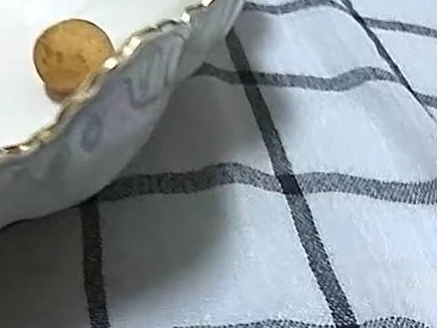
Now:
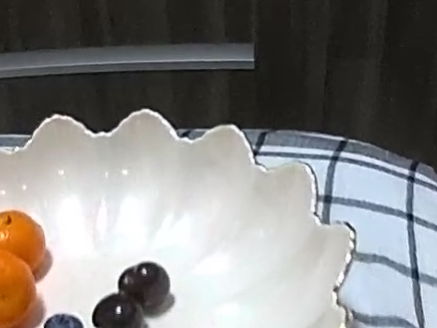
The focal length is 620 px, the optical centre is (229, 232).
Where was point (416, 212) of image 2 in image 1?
out of view
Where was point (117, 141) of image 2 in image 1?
out of view
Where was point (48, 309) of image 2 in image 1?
out of view
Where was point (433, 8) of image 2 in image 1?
out of view
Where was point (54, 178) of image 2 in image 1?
out of view
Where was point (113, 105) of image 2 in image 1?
out of view
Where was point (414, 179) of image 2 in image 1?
out of view
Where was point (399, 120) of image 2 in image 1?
out of view
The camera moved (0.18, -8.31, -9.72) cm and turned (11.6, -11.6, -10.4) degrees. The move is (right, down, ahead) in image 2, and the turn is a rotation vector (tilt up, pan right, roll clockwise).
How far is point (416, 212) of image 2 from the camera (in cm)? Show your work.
Match in image 1: out of view, so can't triangulate
Depth by eye ≈ 41.7 cm
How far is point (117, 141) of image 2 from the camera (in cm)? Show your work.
Match in image 1: out of view, so can't triangulate
Depth by eye ≈ 40.7 cm
